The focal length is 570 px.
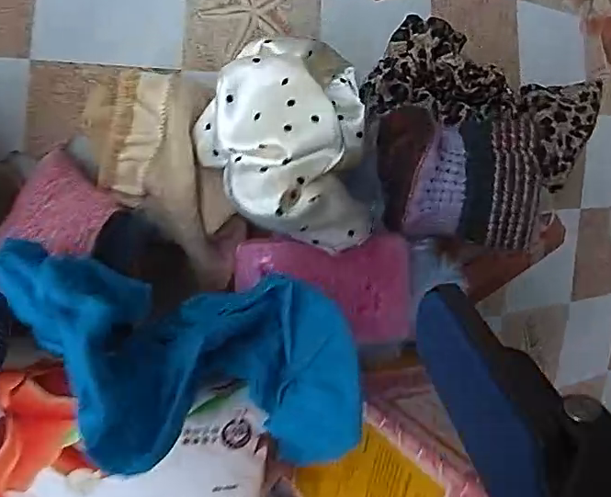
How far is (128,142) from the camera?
0.638 feet

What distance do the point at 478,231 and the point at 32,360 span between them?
17.6cm

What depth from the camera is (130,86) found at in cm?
19.3

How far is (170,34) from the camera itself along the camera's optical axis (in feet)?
0.732

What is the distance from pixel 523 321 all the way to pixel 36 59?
0.308 m

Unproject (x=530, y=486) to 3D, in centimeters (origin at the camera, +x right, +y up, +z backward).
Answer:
(3.3, -3.6, -7.3)

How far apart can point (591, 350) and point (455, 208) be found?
237mm

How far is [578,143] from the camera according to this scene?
0.249 meters

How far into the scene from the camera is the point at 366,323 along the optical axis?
226 millimetres

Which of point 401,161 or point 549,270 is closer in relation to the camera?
point 401,161

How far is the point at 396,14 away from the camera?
264 millimetres

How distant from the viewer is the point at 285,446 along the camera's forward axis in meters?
0.180

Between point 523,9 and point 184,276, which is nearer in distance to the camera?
point 184,276

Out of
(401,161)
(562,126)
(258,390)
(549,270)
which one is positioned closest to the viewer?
(258,390)

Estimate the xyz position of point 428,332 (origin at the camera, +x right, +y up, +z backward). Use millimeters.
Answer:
(25, -18, -114)

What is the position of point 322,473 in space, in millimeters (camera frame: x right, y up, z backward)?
(11, -101, -239)

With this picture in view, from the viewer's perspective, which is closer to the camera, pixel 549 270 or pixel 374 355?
pixel 374 355

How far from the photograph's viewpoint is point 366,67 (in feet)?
0.862

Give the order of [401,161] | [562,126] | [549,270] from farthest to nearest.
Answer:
[549,270] → [562,126] → [401,161]

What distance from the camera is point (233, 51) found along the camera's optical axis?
0.774 feet

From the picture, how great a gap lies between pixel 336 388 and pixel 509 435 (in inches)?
3.60

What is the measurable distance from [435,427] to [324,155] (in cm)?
10.4

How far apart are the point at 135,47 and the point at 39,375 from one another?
13.9cm
